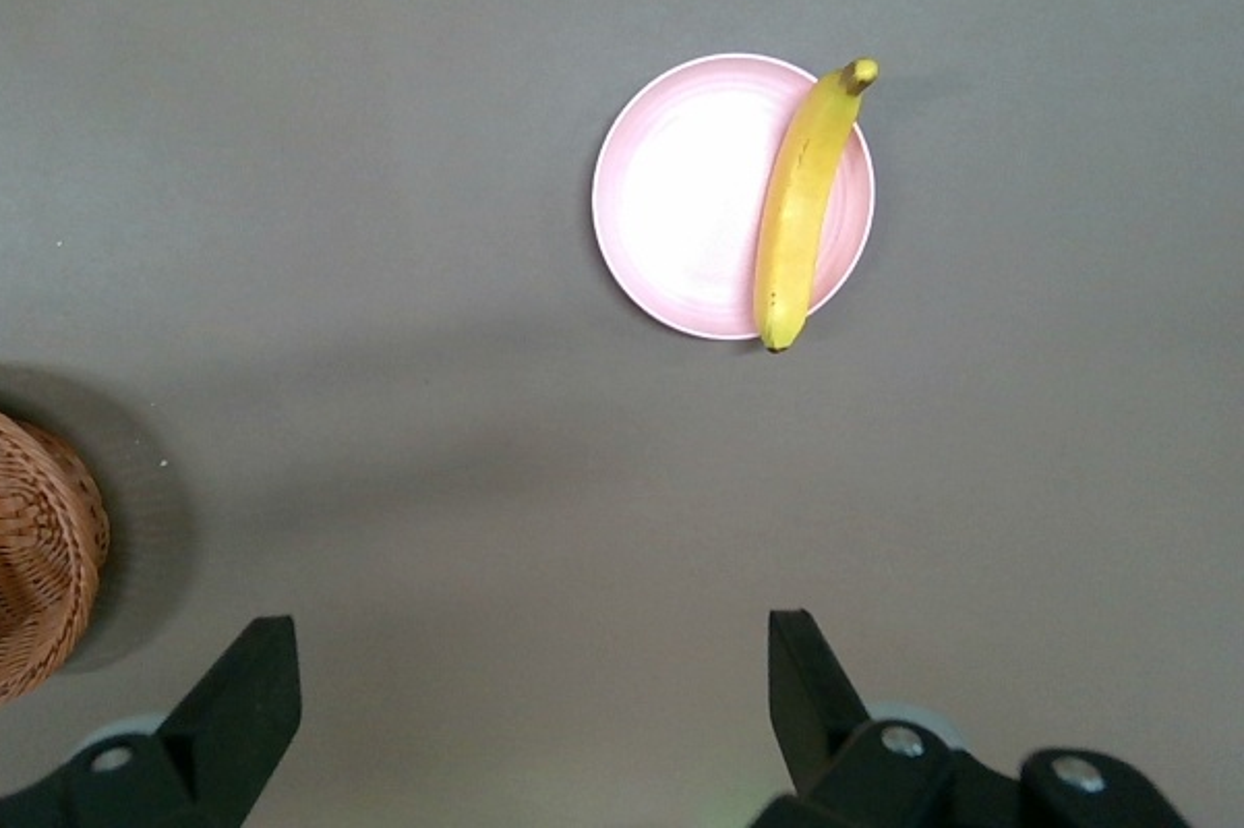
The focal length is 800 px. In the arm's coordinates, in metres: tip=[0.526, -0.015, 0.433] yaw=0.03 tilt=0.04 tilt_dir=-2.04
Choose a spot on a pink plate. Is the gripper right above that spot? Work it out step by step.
Pink plate: at (686, 164)
Going straight down, the gripper lands at: (577, 326)
Gap right in the image ≈ 0.079 m
Gap up in the image ≈ 0.116 m
Image right, in the arm's axes = (cos(yaw), sin(yaw)) = (cos(0.03), sin(0.03)) = (1.000, 0.030)
Image up, in the arm's axes = (-sin(yaw), cos(yaw)) = (-0.030, 1.000)
Move = gap right × image right + gap up × image up = 0.079 × (1.000, 0.030) + 0.116 × (-0.030, 1.000) = (0.076, 0.118) m
Target = tip + move = (0.526, -0.015) + (0.076, 0.118) = (0.602, 0.103) m
Length of the move = √(0.076² + 0.118²) = 0.140 m
Lined up (within 0.02 m)? 0.140 ≥ 0.02, so no
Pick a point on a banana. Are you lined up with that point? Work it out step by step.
Banana: at (814, 143)
Going straight down, the gripper lands at: (577, 326)
Gap right in the image ≈ 0.157 m
Gap up in the image ≈ 0.125 m
Image right, in the arm's axes = (cos(yaw), sin(yaw)) = (cos(0.03), sin(0.03)) = (1.000, 0.030)
Image up, in the arm's axes = (-sin(yaw), cos(yaw)) = (-0.030, 1.000)
Move = gap right × image right + gap up × image up = 0.157 × (1.000, 0.030) + 0.125 × (-0.030, 1.000) = (0.153, 0.130) m
Target = tip + move = (0.526, -0.015) + (0.153, 0.130) = (0.679, 0.115) m
Length of the move = √(0.153² + 0.130²) = 0.201 m
Lined up (within 0.02 m)? 0.201 ≥ 0.02, so no
